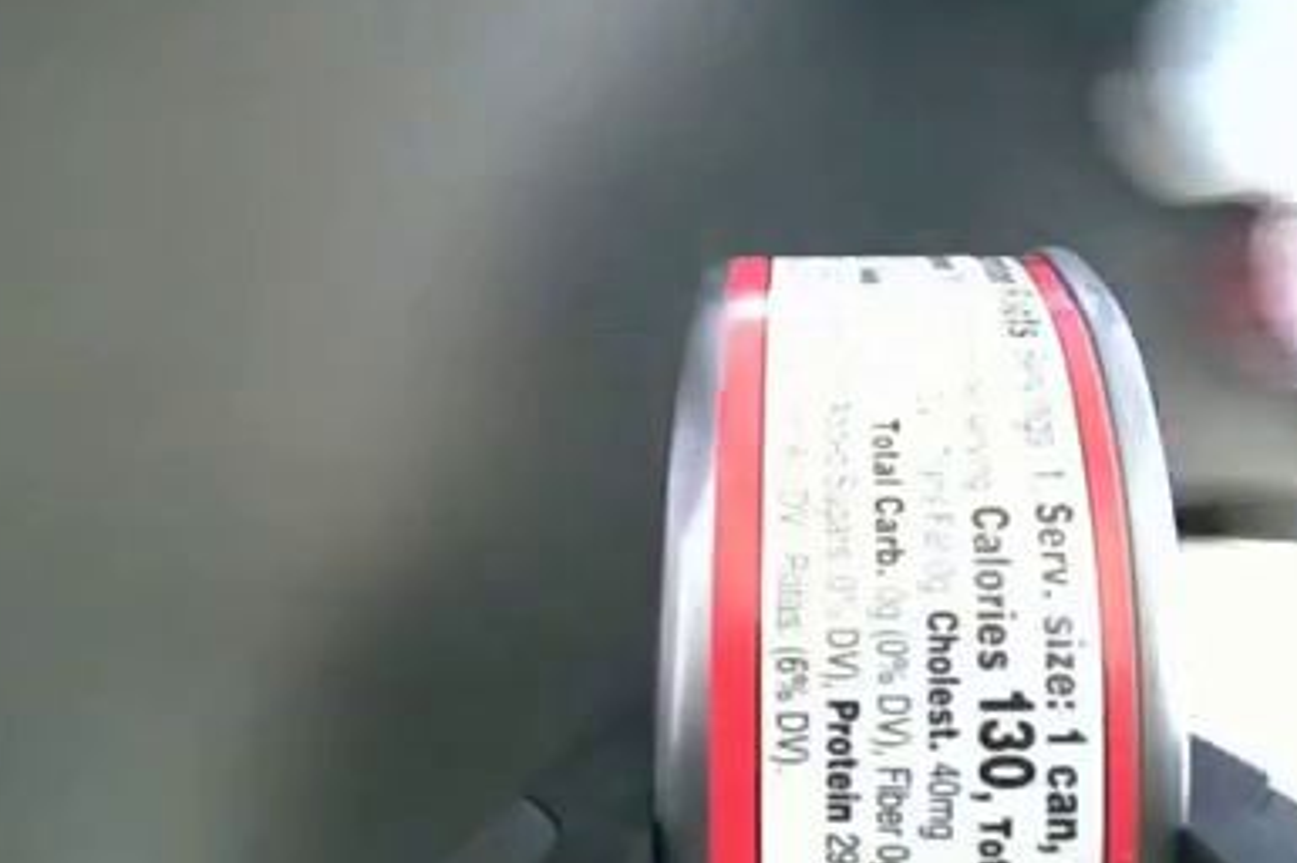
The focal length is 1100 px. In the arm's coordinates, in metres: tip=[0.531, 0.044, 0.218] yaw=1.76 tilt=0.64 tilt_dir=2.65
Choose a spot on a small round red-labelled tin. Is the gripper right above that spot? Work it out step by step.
Small round red-labelled tin: at (907, 635)
Going straight down, the gripper lands at: (488, 667)
Offset right in the image ~ -0.020 m (as if seen from straight overhead; perspective puts the point's pixel right of the landing spot)
Offset up in the image ~ 0.006 m
Image right, in the arm's axes = (cos(yaw), sin(yaw)) = (cos(1.76), sin(1.76)) = (-0.188, 0.982)
Image up, in the arm's axes = (-sin(yaw), cos(yaw)) = (-0.982, -0.188)
Move = offset right * image right + offset up * image up = -0.020 * (-0.188, 0.982) + 0.006 * (-0.982, -0.188) = (-0.002, -0.021) m
Target = tip + move = (0.531, 0.044) + (-0.002, -0.021) = (0.529, 0.023) m
Length of the move = sqrt((-0.002)**2 + (-0.021)**2) = 0.021 m
Lined up (within 0.02 m)? 0.021 >= 0.02, so no
